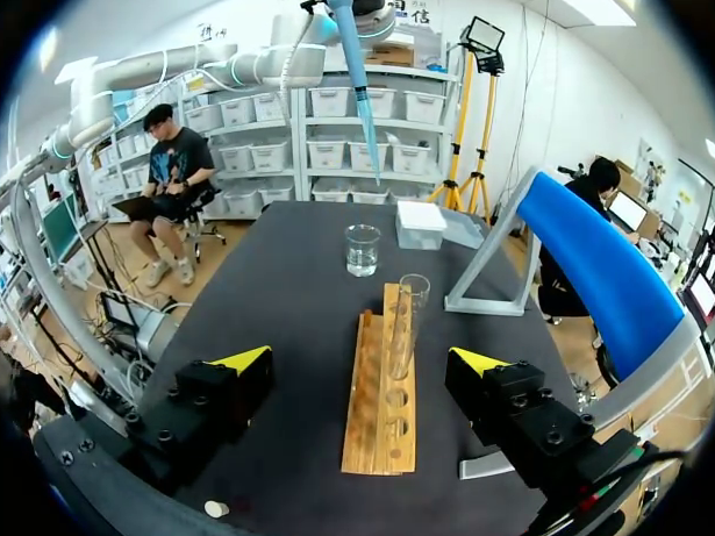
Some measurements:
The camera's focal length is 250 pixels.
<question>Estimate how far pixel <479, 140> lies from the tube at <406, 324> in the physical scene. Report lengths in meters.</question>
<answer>2.39</answer>
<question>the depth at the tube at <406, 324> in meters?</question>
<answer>0.17</answer>
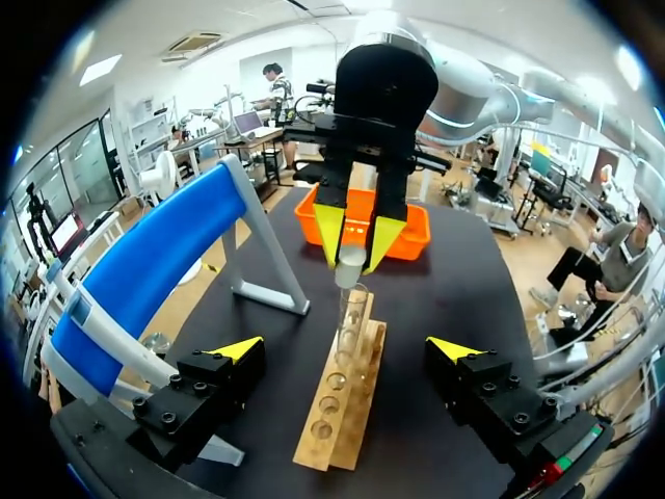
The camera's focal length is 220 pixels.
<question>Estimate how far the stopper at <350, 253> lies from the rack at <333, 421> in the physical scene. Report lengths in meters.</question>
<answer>0.18</answer>
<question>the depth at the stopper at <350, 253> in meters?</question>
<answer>0.14</answer>
